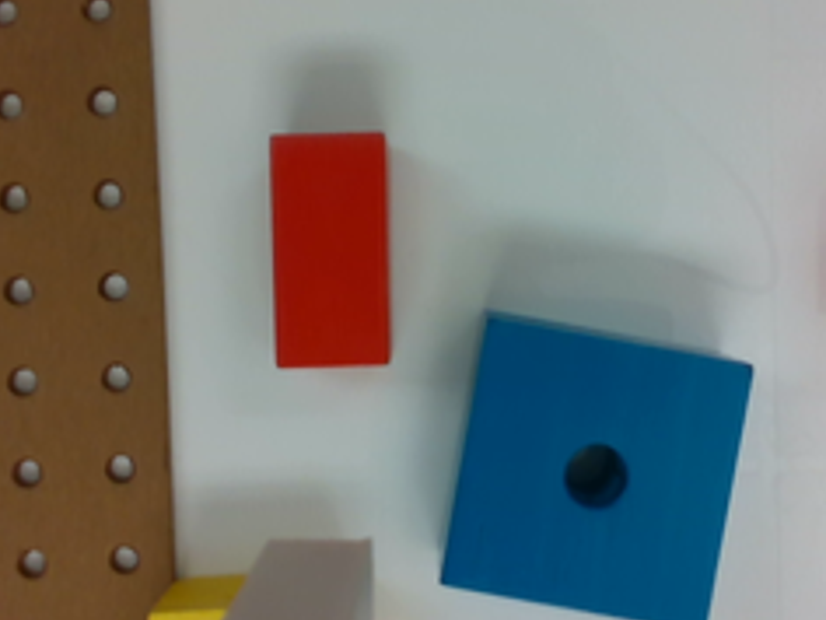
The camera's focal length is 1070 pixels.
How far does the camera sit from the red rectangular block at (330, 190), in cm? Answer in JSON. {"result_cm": 26.6}
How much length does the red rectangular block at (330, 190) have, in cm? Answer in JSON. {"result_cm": 5.7}
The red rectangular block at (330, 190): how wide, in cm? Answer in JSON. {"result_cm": 2.8}
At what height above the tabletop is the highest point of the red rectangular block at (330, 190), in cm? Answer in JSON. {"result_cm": 2.9}
